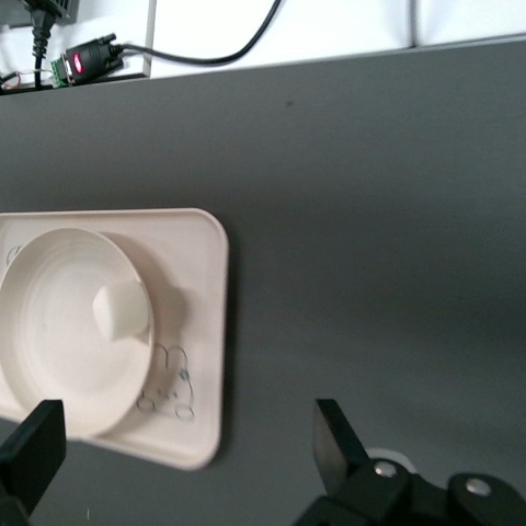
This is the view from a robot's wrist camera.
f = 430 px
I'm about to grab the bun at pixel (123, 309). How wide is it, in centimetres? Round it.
Roughly 5 centimetres
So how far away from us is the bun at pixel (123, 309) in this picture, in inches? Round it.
Roughly 15 inches
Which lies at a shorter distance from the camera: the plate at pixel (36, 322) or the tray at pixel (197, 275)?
The tray
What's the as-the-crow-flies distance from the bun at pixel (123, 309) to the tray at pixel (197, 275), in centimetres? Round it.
Roughly 7 centimetres
